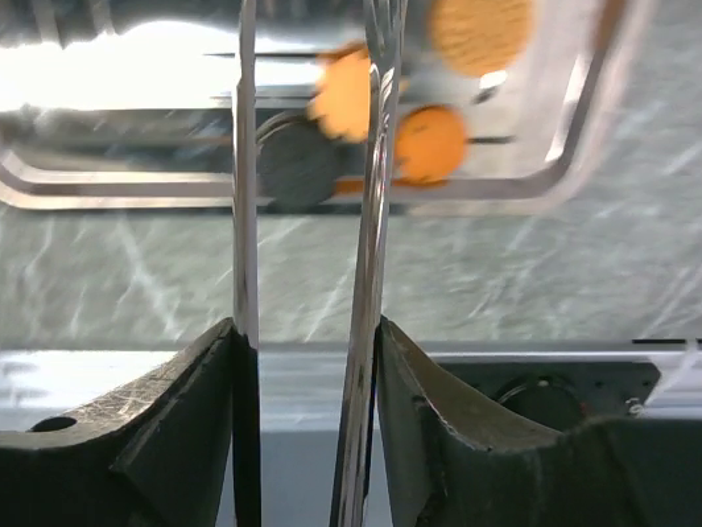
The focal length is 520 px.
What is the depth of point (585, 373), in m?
0.404
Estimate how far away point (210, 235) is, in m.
0.319
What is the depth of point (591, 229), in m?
0.332
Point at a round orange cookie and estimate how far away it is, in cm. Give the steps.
Position in the image: (480, 25)
Edges: (429, 21), (533, 21)
Span in pixels = 533 − 429 = 104 px
Actual span ≈ 5.0 cm
Depth = focal length × actual span ÷ span in pixels = 520 × 5.0 ÷ 104 = 25.0 cm
